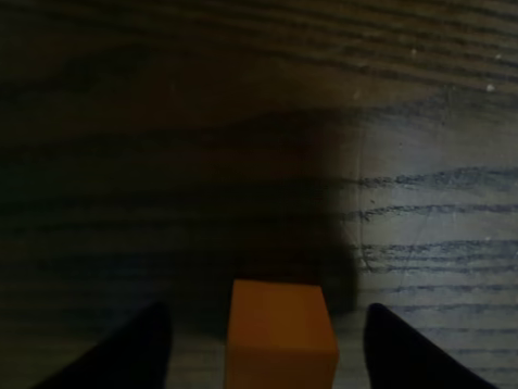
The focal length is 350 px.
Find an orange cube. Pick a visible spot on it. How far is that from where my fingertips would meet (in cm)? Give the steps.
Where the fingertips would meet: at (264, 324), depth ≈ 9.7 cm
Orange cube: at (281, 338), depth ≈ 7.4 cm
Ahead = object depth - fingertip depth = 7.4 - 9.7 = -2.3 cm
Right of the fingertips ≈ 0.4 cm
Down from the fingertips ≈ -0.5 cm
Total distance = sqrt(ahead^2 + right^2 + down^2) = sqrt((-2.3)^2 + 0.4^2 + (-0.5)^2) = 2.4 cm
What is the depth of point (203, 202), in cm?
9.1
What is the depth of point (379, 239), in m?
0.10
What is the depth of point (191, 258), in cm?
9.5
